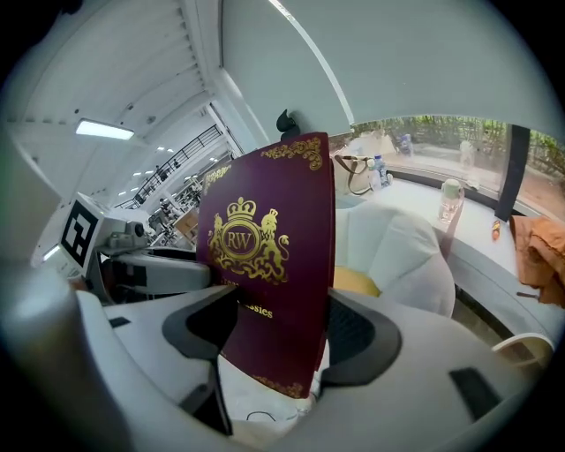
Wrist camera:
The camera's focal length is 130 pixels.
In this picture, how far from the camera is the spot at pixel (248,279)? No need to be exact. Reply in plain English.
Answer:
96mm or so.
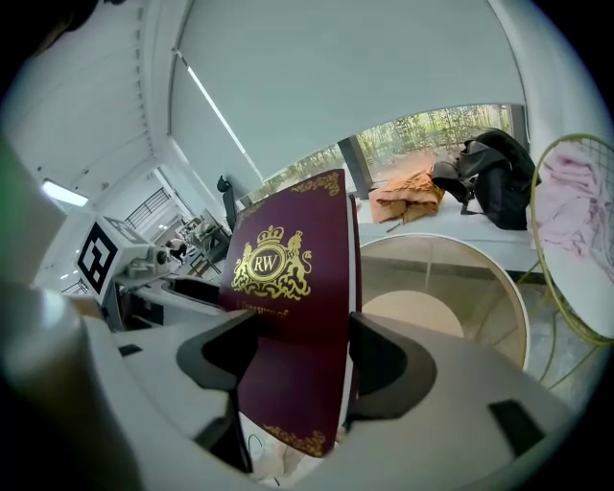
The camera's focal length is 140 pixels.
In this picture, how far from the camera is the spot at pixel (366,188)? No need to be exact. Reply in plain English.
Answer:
846mm or so.
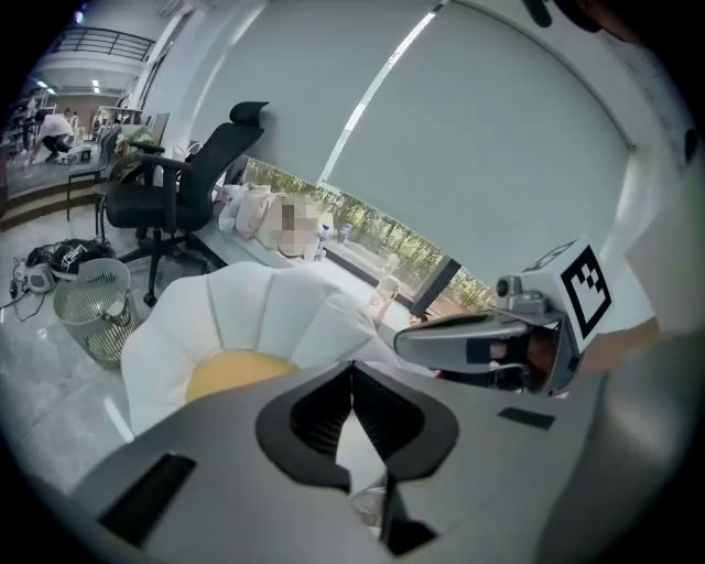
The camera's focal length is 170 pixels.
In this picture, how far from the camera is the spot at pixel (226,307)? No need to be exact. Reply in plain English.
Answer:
506mm or so.
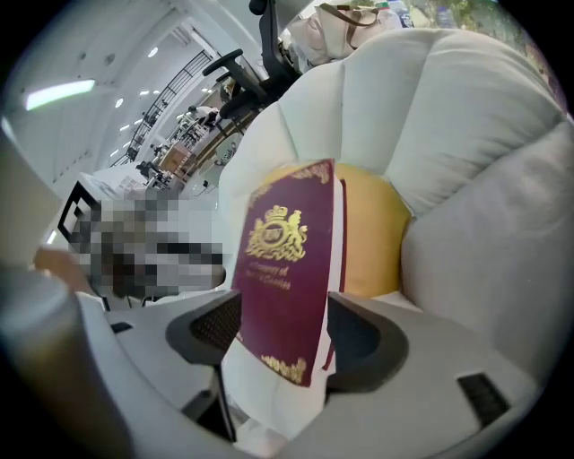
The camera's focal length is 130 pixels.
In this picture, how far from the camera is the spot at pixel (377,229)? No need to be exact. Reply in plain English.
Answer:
201mm or so.
